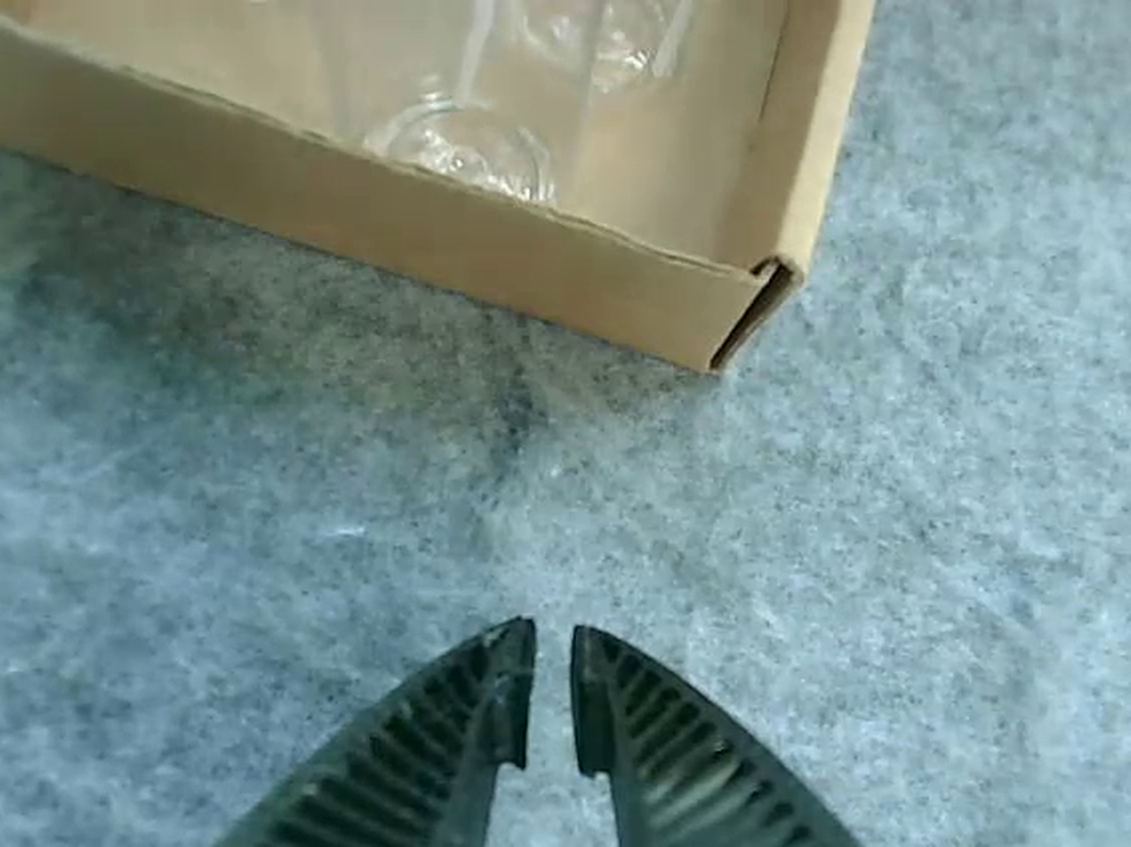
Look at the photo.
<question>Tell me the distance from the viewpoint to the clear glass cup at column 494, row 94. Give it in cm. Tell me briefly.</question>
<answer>Maybe 17.6 cm.</answer>
